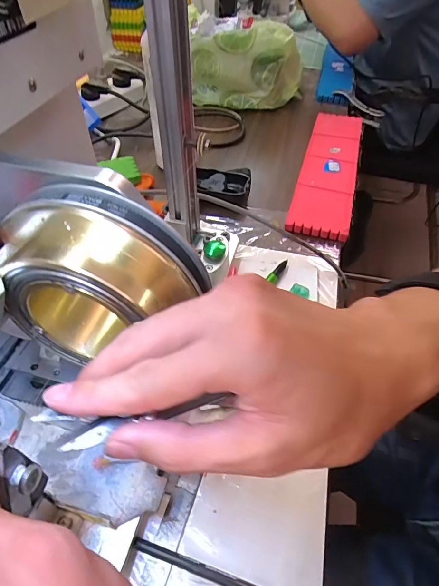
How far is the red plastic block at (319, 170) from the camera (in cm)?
58.2
